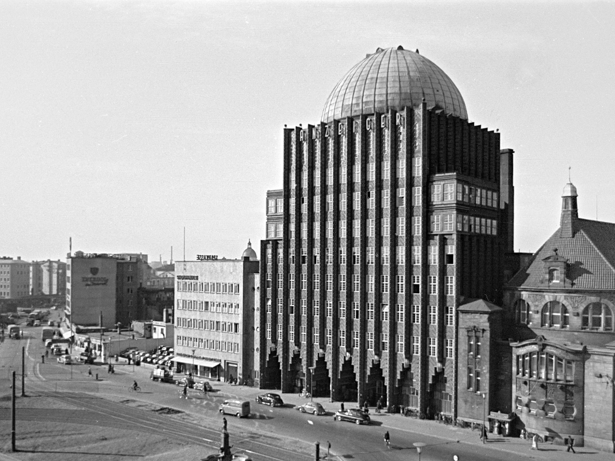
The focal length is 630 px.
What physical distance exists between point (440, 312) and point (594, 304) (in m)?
16.9

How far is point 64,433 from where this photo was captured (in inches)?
2744

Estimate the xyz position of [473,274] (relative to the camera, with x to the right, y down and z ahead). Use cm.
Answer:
(2015, 534, 7680)

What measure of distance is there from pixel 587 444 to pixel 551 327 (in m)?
12.5

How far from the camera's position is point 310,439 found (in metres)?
66.2

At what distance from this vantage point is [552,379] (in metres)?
66.1

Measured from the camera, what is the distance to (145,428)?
71.7 m

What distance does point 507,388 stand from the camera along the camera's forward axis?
7049cm

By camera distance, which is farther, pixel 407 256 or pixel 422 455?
pixel 407 256

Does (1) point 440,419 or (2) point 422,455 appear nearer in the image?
(2) point 422,455

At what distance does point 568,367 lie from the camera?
65550 mm

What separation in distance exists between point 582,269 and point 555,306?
16.6ft

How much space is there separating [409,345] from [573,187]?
2726 centimetres

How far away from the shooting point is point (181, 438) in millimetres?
66819

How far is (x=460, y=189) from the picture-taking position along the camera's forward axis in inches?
2997

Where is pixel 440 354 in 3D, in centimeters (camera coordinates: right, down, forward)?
(1582, 1478, 7524)

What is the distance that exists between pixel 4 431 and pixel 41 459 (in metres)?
14.0

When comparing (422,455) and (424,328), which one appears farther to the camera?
(424,328)

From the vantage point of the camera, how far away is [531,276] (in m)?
73.2

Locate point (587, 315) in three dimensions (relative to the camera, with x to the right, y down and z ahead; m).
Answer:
(29.92, 9.12, 67.42)

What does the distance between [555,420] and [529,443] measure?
3.62m
